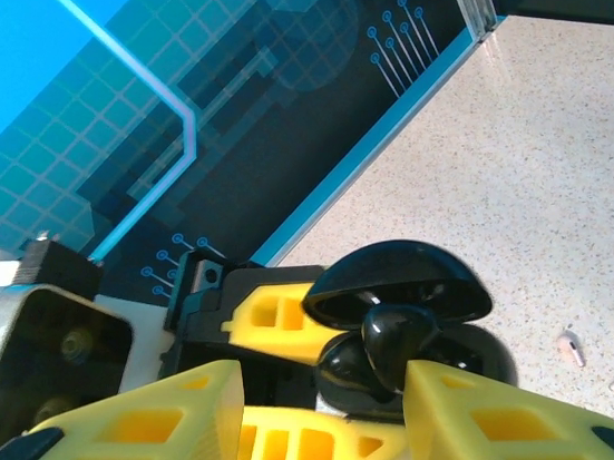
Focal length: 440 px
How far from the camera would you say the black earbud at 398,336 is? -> around 9.1 cm
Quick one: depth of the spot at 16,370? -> around 10.2 cm
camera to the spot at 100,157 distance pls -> around 60.0 cm
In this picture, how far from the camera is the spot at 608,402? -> around 39.2 cm
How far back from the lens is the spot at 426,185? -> around 64.5 cm
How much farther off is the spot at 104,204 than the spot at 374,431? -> around 52.3 cm
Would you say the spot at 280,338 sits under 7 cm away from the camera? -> no
